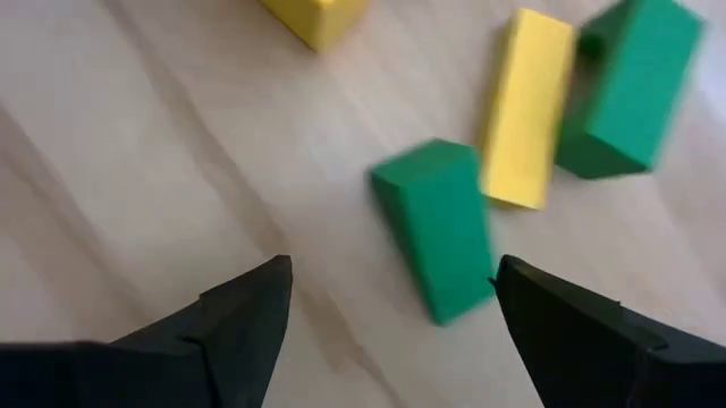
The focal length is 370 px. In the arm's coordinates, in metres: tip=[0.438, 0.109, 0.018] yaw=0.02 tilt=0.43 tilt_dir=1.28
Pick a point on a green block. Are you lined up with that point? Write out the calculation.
Green block: pixel (424, 180)
Going straight down, the gripper lands at: (386, 259)
Offset right in the image: about 0.008 m
Offset up in the image: about 0.027 m
Image right, in the arm's axes = (cos(yaw), sin(yaw)) = (cos(0.02), sin(0.02)) = (1.000, 0.020)
Image up, in the arm's axes = (-sin(yaw), cos(yaw)) = (-0.020, 1.000)
Move = offset right * image right + offset up * image up = 0.008 * (1.000, 0.020) + 0.027 * (-0.020, 1.000) = (0.007, 0.027) m
Goal = tip + move = (0.438, 0.109) + (0.007, 0.027) = (0.445, 0.136) m
Length of the move = sqrt(0.007^2 + 0.027^2) = 0.028 m
Lined up (within 0.02 m)? 0.028 >= 0.02, so no
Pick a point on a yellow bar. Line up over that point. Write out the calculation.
Yellow bar: pixel (523, 126)
Going straight down, the gripper lands at: (386, 259)
Offset right in the image: about 0.049 m
Offset up in the image: about 0.049 m
Image right, in the arm's axes = (cos(yaw), sin(yaw)) = (cos(0.02), sin(0.02)) = (1.000, 0.020)
Image up, in the arm's axes = (-sin(yaw), cos(yaw)) = (-0.020, 1.000)
Move = offset right * image right + offset up * image up = 0.049 * (1.000, 0.020) + 0.049 * (-0.020, 1.000) = (0.048, 0.050) m
Goal = tip + move = (0.438, 0.109) + (0.048, 0.050) = (0.486, 0.159) m
Length of the move = sqrt(0.048^2 + 0.050^2) = 0.069 m
Lined up to begin with (within 0.02 m)? 0.069 >= 0.02, so no
